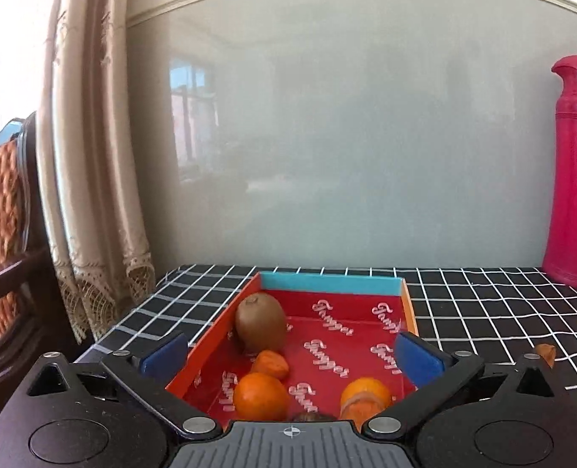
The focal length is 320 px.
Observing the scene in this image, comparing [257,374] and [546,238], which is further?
[546,238]

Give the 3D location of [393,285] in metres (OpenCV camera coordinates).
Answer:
(0.113, 0.054, 0.325)

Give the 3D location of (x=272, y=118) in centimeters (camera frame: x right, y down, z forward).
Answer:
(-2.7, -20.0, 51.7)

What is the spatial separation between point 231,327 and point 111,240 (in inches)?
15.70

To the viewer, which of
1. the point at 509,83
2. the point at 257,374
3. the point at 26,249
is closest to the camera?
the point at 257,374

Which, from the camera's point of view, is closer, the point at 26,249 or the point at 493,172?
the point at 493,172

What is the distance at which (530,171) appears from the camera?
16.88 inches

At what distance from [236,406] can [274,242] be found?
15.39 inches

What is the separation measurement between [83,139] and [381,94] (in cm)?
52.5

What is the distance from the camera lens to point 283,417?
197mm

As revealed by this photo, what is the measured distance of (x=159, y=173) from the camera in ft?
1.941

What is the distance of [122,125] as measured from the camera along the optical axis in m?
0.504

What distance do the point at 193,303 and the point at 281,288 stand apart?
0.141 meters

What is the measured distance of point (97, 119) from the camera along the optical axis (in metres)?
0.491

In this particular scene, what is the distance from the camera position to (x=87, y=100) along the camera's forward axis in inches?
18.45

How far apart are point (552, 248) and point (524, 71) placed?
0.315m

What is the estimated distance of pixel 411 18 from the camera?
1.359 feet

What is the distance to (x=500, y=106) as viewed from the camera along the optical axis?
1.367 feet

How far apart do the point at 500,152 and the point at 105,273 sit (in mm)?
744

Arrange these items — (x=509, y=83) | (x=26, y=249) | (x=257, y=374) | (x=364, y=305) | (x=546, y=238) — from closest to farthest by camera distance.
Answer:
(x=257, y=374), (x=364, y=305), (x=509, y=83), (x=546, y=238), (x=26, y=249)

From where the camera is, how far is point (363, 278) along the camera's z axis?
335 millimetres

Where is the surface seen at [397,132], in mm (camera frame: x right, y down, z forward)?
(177, -168, 477)
